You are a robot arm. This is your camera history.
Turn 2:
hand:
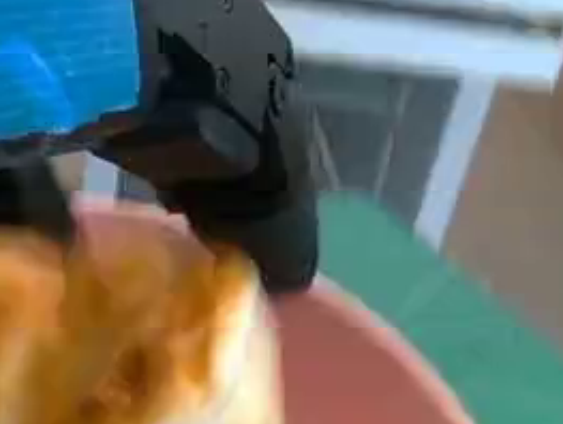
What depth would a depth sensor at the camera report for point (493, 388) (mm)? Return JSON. {"result_mm": 360}
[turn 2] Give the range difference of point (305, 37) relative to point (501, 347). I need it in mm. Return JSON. {"result_mm": 639}
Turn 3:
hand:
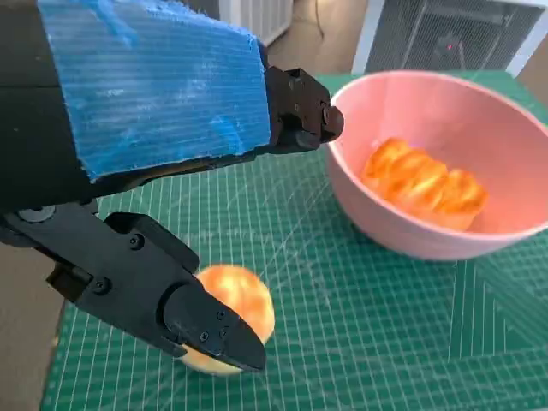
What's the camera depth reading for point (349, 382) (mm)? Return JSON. {"result_mm": 243}
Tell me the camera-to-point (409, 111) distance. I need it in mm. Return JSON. {"result_mm": 339}
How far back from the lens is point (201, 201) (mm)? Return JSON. {"result_mm": 337}
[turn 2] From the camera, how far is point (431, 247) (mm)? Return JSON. {"result_mm": 466}
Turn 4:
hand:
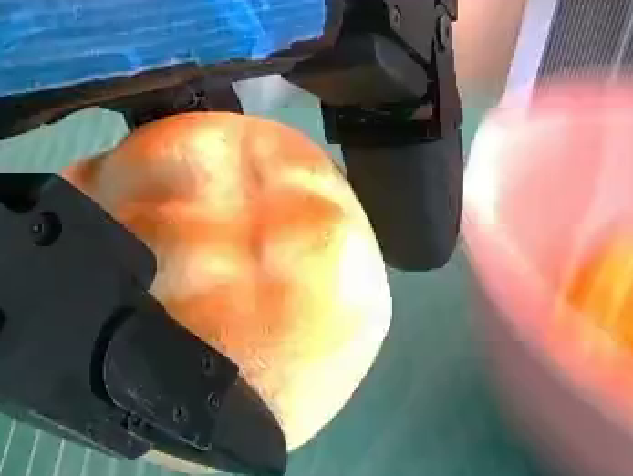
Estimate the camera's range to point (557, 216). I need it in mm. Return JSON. {"result_mm": 307}
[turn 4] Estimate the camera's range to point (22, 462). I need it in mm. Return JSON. {"result_mm": 270}
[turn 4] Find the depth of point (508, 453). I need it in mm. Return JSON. {"result_mm": 288}
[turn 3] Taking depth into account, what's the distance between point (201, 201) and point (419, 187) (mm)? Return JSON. {"result_mm": 201}
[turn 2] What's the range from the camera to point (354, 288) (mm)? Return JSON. {"result_mm": 413}
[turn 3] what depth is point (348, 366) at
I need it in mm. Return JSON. {"result_mm": 250}
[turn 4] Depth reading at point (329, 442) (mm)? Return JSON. {"result_mm": 287}
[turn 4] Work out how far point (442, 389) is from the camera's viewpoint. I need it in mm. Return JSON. {"result_mm": 311}
